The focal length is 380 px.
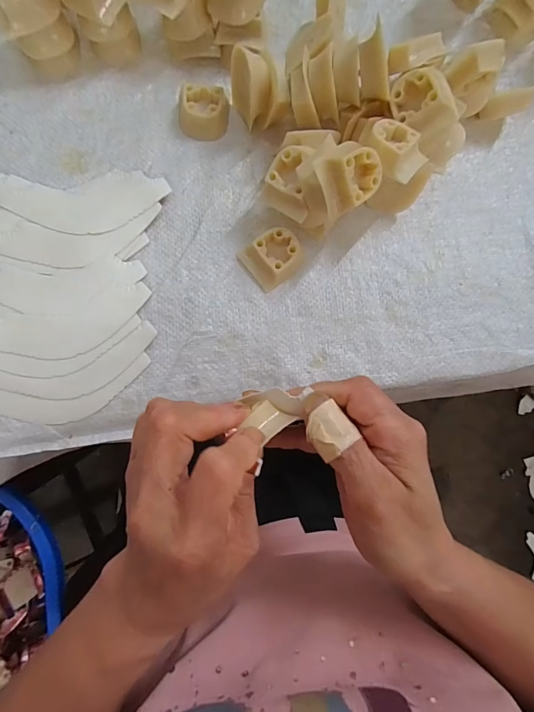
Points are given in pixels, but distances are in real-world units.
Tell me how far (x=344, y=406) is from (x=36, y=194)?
0.891 feet

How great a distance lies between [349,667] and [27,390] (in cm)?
26.4

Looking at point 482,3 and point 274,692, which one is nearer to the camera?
point 274,692

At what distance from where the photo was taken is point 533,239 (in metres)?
0.319

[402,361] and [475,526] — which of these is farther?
[475,526]

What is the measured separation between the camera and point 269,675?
0.209 metres

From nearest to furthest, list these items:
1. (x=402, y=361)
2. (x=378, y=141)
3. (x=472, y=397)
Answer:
(x=378, y=141)
(x=402, y=361)
(x=472, y=397)

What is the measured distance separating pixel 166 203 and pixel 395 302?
0.194 metres

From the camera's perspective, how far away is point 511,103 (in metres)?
0.309

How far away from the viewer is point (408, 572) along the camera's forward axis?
17.9cm

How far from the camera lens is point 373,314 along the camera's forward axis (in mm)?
300

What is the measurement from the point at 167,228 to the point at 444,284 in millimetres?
224

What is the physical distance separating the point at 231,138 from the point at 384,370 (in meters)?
0.221

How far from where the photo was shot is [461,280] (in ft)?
1.020

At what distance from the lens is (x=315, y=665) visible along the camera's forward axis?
21.5cm

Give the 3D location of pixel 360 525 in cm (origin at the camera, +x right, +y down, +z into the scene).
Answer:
(4.4, 8.0, 18.0)

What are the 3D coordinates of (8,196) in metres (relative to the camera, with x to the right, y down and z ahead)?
(-0.190, -0.117, 0.281)

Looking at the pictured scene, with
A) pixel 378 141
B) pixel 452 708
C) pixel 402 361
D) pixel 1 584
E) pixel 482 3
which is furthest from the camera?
pixel 1 584

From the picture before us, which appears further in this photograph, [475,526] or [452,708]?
[475,526]

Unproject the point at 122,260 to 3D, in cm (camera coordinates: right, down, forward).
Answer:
(-10.7, -7.1, 28.4)

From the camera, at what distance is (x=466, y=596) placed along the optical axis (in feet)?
0.641

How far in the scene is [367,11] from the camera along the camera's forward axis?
1.092ft

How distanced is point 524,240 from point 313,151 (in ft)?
0.656
